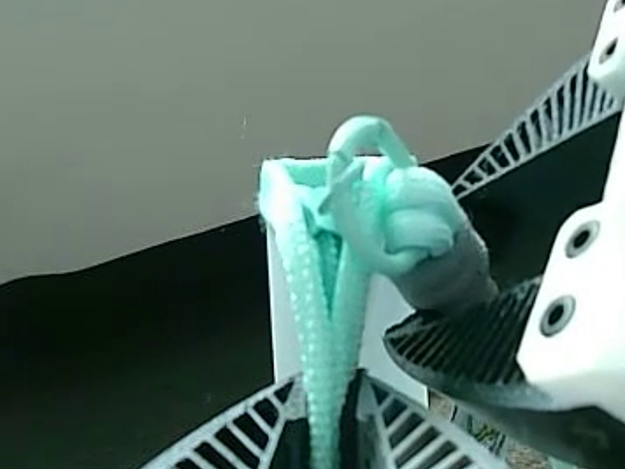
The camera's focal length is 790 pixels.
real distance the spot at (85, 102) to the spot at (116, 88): 1.7 cm
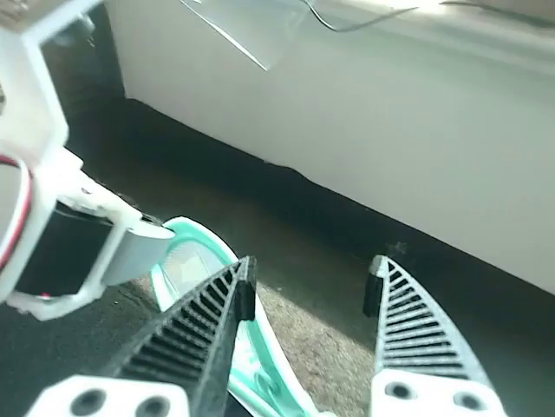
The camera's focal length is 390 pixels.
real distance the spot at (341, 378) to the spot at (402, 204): 21.5 cm
